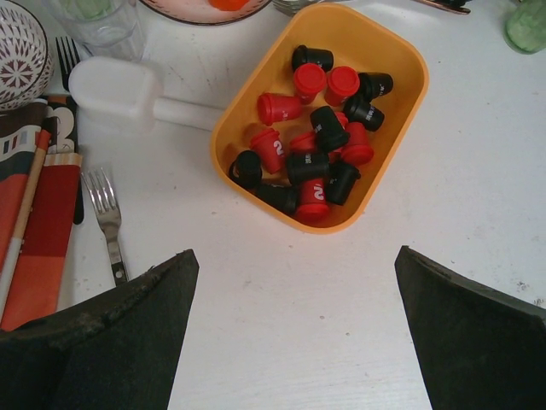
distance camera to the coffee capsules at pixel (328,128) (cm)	34
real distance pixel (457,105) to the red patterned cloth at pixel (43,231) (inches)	20
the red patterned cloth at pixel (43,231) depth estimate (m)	0.32
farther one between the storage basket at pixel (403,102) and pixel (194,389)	storage basket at pixel (403,102)
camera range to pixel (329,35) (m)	0.39
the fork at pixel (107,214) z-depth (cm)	35
